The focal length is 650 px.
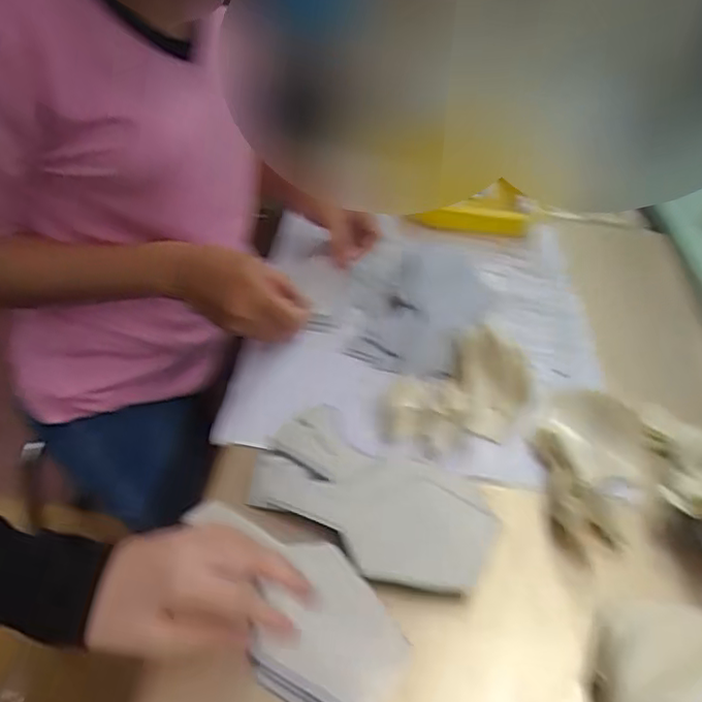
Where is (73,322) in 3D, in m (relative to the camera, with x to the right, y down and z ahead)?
(-0.297, -0.031, 0.706)

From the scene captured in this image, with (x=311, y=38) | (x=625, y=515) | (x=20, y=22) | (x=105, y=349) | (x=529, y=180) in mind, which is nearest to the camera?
(x=20, y=22)

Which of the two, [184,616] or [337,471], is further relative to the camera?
[337,471]

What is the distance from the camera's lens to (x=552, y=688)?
0.45m

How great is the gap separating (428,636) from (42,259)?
0.47 meters

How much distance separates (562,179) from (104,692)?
108.0 centimetres

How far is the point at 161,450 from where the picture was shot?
73.0 cm

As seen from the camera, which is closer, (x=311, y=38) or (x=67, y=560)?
(x=67, y=560)

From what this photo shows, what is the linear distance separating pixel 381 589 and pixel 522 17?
1.611 feet

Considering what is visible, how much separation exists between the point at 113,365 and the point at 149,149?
0.822 feet

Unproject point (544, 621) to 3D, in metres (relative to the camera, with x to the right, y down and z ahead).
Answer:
(0.143, 0.200, 0.483)

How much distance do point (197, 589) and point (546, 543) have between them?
288mm

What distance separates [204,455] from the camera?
734mm

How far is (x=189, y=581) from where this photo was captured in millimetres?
385

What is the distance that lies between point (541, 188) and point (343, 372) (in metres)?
0.59

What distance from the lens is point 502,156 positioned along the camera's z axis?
984mm

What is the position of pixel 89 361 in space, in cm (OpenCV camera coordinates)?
(-28.7, 1.2, 72.1)

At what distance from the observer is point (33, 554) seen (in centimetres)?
39.7

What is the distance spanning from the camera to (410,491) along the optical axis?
53.2 centimetres

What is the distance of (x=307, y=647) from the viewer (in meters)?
0.44

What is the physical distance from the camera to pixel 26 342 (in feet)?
2.33

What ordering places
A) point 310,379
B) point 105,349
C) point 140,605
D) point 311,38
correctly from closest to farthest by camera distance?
1. point 140,605
2. point 310,379
3. point 105,349
4. point 311,38
